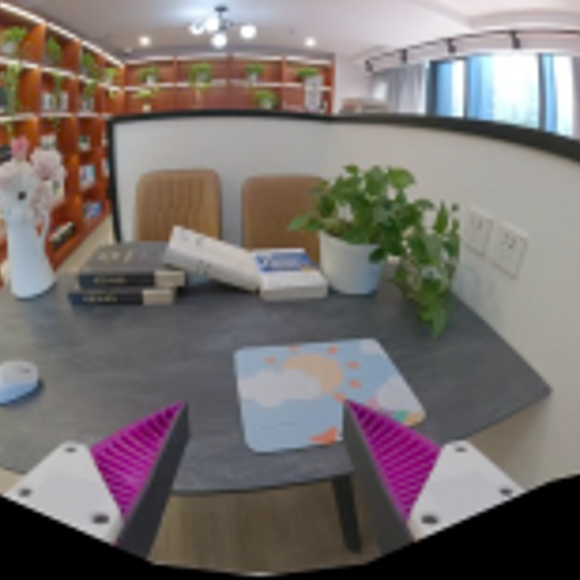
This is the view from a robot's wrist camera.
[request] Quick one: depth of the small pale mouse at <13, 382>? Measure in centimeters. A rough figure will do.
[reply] 35
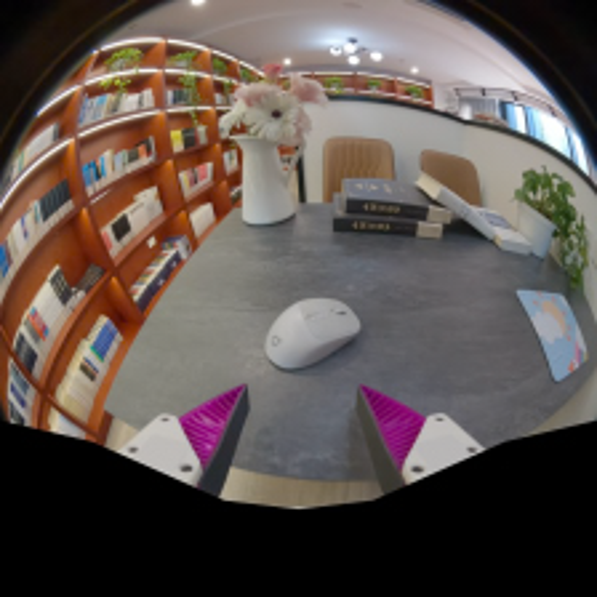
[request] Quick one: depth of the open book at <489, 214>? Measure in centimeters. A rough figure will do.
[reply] 47
